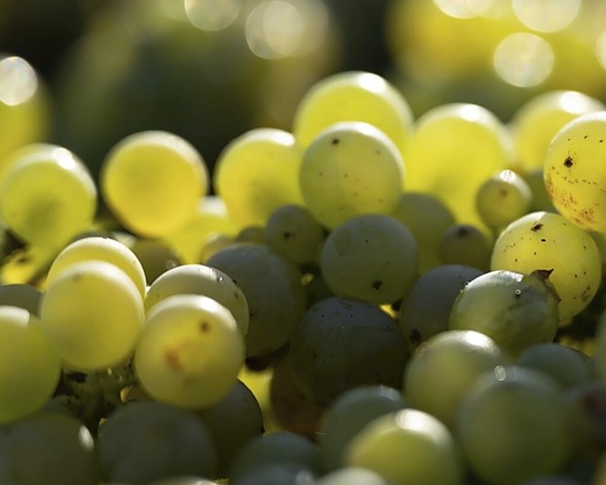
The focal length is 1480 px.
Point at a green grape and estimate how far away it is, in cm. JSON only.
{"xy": [456, 155], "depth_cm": 18.8}
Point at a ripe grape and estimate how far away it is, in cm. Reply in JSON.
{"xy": [353, 106], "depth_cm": 19.2}
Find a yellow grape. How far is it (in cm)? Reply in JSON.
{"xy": [152, 181], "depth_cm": 19.1}
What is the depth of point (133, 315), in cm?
14.6
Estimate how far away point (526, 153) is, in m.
0.197
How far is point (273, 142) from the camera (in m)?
0.186
